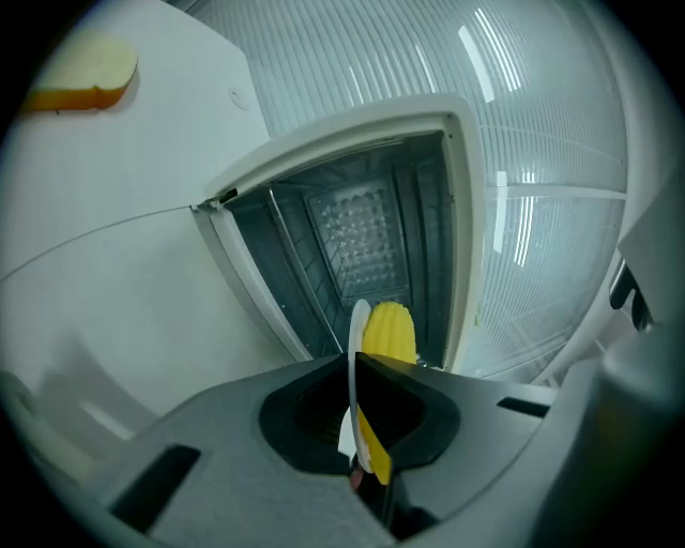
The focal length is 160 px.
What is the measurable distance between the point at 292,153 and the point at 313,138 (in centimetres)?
2.1

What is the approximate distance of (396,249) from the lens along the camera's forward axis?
38.8 centimetres

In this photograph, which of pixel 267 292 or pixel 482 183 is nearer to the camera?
pixel 482 183

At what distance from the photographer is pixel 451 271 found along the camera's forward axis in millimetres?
159

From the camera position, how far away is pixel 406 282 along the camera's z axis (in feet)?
1.402

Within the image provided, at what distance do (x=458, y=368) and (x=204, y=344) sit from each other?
1.112ft

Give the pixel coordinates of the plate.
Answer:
(353, 348)

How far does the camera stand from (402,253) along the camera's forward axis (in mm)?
390

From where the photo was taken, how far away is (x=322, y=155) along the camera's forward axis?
0.113 metres

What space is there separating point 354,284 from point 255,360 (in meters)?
0.320

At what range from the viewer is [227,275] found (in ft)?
0.540

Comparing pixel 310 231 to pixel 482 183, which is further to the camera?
pixel 310 231

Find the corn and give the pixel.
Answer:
(387,331)

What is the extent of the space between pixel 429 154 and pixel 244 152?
29.2 cm

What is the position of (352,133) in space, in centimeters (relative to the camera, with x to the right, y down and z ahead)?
(0.5, -10.6, 9.9)

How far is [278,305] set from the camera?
211 mm

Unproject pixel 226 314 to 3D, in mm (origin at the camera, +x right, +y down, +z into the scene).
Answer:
(-140, 47, 161)

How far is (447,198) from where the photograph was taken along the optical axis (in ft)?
0.413
